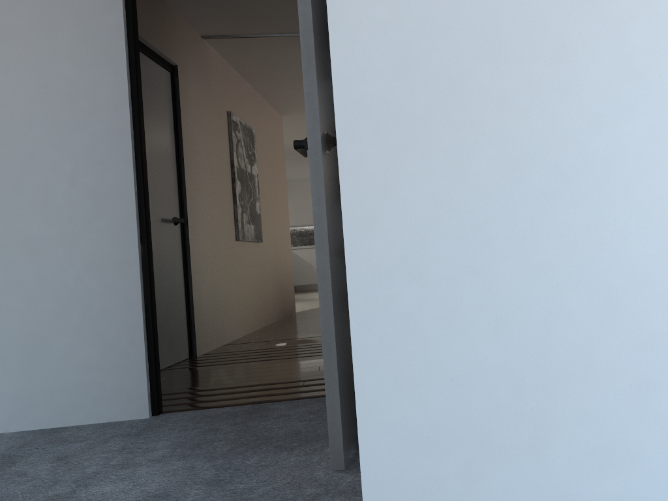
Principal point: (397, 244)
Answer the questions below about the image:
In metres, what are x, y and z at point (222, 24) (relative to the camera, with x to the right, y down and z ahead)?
(-1.35, -1.71, 4.45)

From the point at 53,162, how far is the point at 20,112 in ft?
0.81

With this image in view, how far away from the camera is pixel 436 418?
1.05 meters

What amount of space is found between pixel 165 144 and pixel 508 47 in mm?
3396

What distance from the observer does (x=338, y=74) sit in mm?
1066

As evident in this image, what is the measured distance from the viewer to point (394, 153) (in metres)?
1.06

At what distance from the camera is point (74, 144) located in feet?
7.94

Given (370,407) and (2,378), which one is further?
(2,378)

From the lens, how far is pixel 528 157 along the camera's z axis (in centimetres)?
105

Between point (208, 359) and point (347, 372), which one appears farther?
point (208, 359)

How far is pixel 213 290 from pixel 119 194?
215cm

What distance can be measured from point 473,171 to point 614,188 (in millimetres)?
258

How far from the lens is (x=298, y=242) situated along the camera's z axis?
526 inches

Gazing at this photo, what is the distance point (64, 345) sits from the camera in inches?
94.1

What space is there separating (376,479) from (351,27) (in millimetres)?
835

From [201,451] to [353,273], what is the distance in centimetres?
121

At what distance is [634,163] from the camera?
104 centimetres

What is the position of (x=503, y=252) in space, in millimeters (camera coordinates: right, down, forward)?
(194, 13, 1047)

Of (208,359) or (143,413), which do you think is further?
(208,359)

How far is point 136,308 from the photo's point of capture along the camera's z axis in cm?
243

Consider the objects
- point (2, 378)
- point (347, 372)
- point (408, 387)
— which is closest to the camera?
point (408, 387)

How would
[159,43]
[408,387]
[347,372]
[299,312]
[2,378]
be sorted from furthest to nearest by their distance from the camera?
1. [299,312]
2. [159,43]
3. [2,378]
4. [347,372]
5. [408,387]

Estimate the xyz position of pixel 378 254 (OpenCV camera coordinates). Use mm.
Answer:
(-35, 18, 1056)
